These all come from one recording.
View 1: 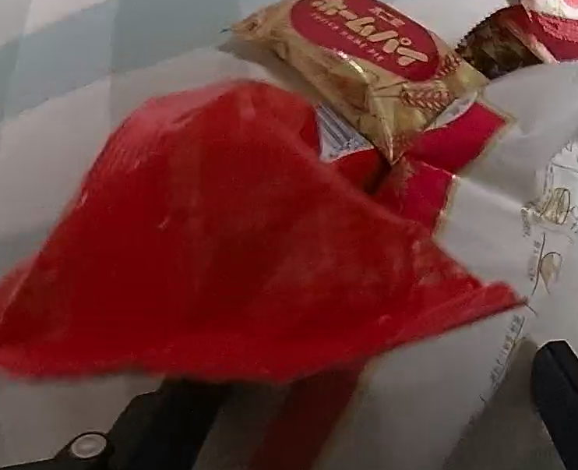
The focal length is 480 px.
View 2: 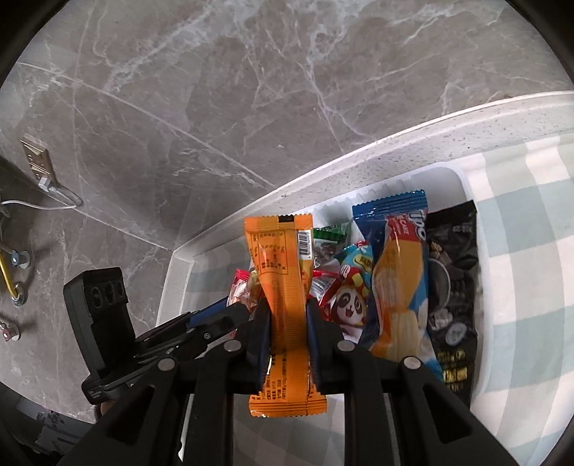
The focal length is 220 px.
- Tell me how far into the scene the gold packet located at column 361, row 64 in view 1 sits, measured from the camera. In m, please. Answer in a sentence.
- The camera sees the gold packet located at column 361, row 64 in view 1 at a depth of 0.13 m.
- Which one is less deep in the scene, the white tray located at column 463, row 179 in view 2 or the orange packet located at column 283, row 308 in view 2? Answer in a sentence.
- Of the white tray located at column 463, row 179 in view 2 and the orange packet located at column 283, row 308 in view 2, the shallower in depth is the orange packet.
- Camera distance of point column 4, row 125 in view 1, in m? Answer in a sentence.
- The distance from the camera to point column 4, row 125 in view 1 is 0.16 m.
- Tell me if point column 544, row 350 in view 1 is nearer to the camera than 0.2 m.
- yep
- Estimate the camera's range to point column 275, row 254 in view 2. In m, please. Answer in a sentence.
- Relative to the camera, point column 275, row 254 in view 2 sits at a depth of 0.11 m.
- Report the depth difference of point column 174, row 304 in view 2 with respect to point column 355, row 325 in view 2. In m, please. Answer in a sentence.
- Seen from the camera, point column 174, row 304 in view 2 lies further off than point column 355, row 325 in view 2 by about 0.39 m.
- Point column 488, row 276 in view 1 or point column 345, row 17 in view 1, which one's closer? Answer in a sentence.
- Measured from the camera, the closer of point column 345, row 17 in view 1 and point column 488, row 276 in view 1 is point column 488, row 276 in view 1.
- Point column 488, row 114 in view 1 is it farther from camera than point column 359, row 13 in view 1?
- nope
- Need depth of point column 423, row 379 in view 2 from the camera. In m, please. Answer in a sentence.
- Point column 423, row 379 in view 2 sits 0.05 m from the camera.
